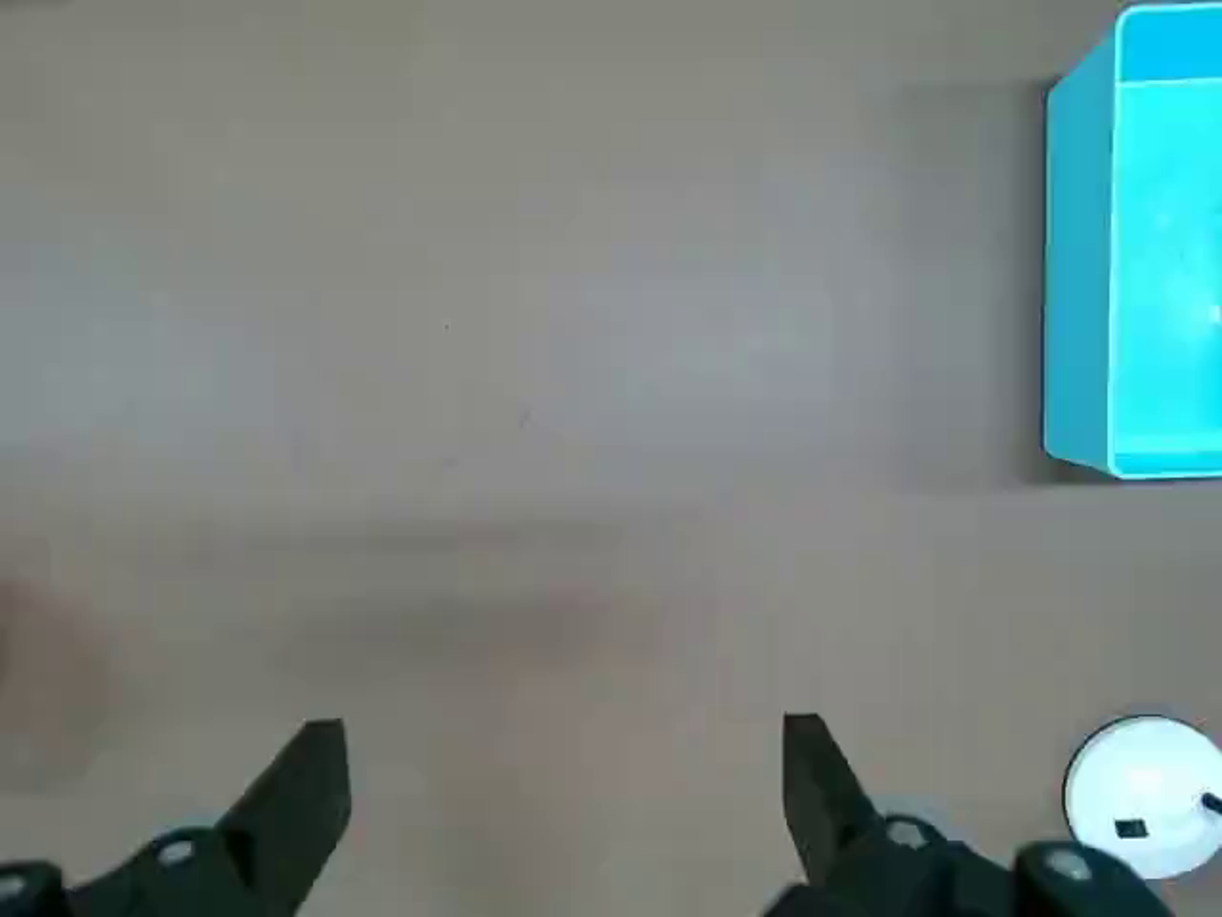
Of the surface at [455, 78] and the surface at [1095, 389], the surface at [455, 78] is lower.
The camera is 616mm above the tabletop.
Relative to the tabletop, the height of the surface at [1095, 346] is 82mm.
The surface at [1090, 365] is 77mm above the tabletop.
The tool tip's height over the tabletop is 464mm.
